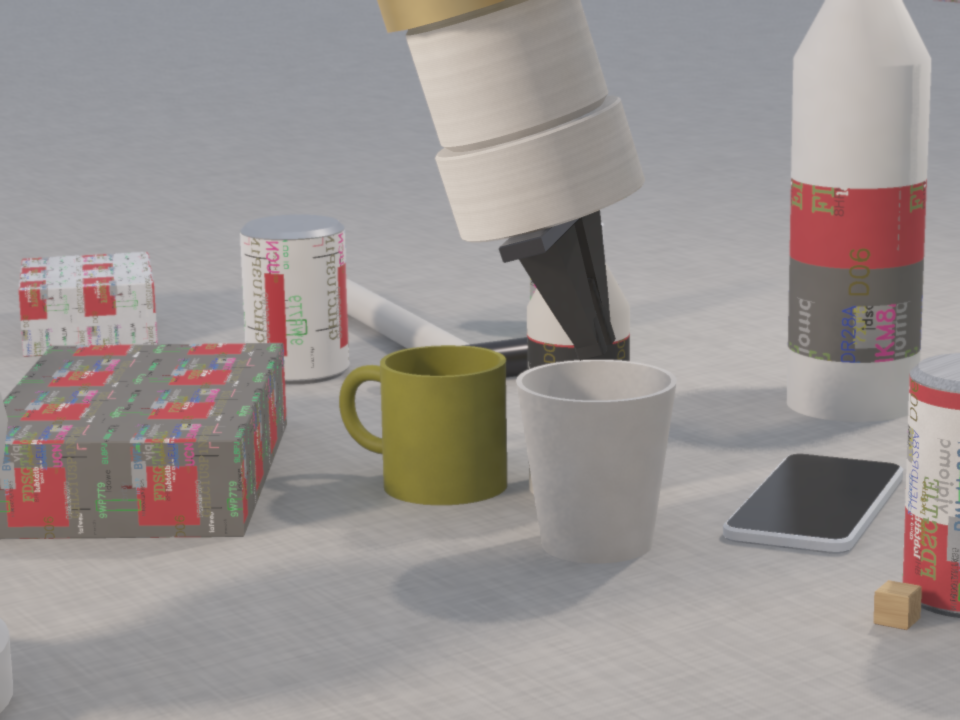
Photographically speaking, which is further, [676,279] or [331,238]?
[676,279]

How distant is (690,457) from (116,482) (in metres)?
0.36

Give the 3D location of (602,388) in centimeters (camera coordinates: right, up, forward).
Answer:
(6.9, -1.6, 119.6)

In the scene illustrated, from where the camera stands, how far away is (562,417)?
44.20 inches

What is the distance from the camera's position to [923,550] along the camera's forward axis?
106.5cm

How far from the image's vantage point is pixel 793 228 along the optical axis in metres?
1.40

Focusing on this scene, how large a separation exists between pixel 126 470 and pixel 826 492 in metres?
0.40

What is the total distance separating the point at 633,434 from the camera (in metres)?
1.12

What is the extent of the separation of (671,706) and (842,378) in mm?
475

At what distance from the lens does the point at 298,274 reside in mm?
1490

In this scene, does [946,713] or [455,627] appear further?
[455,627]

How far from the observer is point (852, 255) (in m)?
1.37

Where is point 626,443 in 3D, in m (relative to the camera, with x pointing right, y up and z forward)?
(0.077, -0.044, 1.126)

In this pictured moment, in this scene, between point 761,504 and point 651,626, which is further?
point 761,504

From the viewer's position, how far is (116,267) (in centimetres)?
166.3

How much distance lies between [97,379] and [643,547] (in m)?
0.37

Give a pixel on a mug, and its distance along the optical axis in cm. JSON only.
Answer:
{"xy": [436, 423], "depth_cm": 123.7}

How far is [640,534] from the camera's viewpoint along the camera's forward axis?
1154 mm
